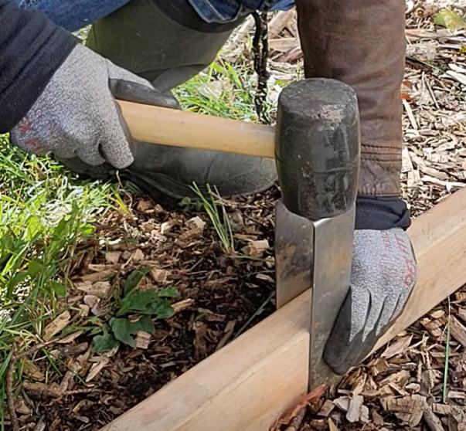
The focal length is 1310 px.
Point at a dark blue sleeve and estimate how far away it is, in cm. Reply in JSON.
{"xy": [382, 213], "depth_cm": 130.5}
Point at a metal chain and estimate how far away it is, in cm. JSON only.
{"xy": [261, 65], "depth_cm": 156.8}
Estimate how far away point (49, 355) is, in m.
1.339
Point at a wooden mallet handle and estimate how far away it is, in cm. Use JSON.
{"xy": [197, 130], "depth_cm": 118.3}
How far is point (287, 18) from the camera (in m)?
1.977
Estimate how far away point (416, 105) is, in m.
1.744
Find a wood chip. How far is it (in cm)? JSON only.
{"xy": [408, 408], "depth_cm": 130.0}
